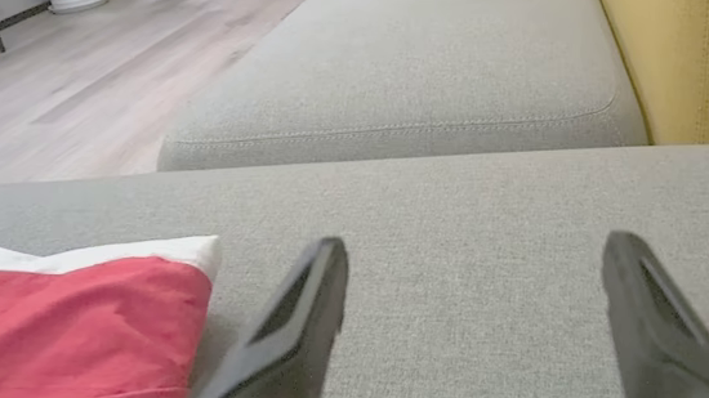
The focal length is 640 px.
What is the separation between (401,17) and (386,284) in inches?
25.12

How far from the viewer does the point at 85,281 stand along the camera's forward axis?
0.324 m

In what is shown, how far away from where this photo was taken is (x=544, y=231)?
371 millimetres

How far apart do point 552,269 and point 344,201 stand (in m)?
0.170

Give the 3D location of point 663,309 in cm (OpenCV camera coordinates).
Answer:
(4.3, 1.6, 8.4)

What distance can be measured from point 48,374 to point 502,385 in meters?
0.198

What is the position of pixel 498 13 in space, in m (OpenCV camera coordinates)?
(0.200, -0.260, 0.868)

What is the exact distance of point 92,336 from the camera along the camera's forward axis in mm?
302

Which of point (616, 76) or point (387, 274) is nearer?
point (387, 274)

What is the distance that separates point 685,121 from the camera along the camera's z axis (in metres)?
0.578

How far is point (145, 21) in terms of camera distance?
10.098 feet

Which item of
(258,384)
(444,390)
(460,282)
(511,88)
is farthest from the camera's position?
(511,88)

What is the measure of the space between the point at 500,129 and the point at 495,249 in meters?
0.304

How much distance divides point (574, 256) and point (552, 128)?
31.8 centimetres

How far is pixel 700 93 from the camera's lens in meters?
0.548

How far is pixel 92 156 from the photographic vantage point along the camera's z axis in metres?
1.694

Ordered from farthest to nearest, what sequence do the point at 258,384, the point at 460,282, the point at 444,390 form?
the point at 460,282
the point at 444,390
the point at 258,384

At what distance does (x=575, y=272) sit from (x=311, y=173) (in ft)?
0.847

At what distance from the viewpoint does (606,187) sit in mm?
411

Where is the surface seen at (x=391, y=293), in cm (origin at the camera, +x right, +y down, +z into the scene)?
(2.1, 5.1, 34.8)

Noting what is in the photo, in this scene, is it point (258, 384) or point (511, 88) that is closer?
point (258, 384)

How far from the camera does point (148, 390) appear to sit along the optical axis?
0.936ft
